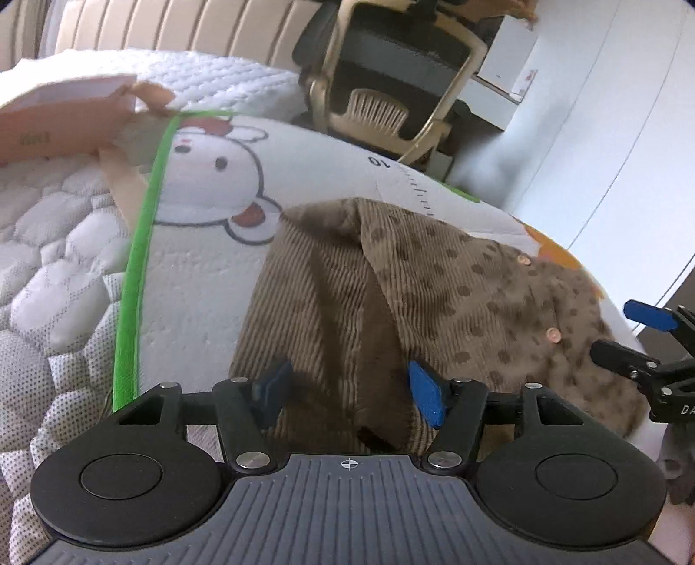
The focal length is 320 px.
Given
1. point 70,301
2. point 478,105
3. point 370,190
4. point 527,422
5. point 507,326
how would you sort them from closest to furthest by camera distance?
point 527,422, point 70,301, point 507,326, point 370,190, point 478,105

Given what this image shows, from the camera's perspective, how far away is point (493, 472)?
0.06 meters

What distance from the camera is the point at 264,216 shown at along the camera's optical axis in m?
0.27

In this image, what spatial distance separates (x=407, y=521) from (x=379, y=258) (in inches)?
7.36

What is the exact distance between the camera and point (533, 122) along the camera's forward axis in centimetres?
114.9

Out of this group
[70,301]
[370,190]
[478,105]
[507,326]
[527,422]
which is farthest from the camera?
[478,105]

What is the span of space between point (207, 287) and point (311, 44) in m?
1.00

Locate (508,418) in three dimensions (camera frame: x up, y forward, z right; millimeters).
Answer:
(-40, 87, 49)

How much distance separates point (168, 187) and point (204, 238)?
0.253ft

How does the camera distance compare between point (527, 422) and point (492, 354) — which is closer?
point (527, 422)

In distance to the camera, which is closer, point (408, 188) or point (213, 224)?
point (213, 224)

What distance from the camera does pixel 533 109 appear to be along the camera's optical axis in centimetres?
115.0

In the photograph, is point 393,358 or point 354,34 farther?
point 354,34

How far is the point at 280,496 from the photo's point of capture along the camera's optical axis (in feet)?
0.17

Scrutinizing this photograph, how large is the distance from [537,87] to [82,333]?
5.633ft

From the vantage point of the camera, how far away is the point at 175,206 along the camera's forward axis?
236mm

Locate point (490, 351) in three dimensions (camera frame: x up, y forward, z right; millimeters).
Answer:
(-39, 195, 90)

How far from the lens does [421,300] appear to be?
206mm

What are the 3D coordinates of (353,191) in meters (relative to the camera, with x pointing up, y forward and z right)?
(0.104, 0.334, 0.003)

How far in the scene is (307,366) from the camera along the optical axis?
0.16 metres

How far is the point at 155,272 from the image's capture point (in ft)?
0.61

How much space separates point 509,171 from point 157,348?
5.120 feet

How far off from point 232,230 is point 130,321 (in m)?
0.12
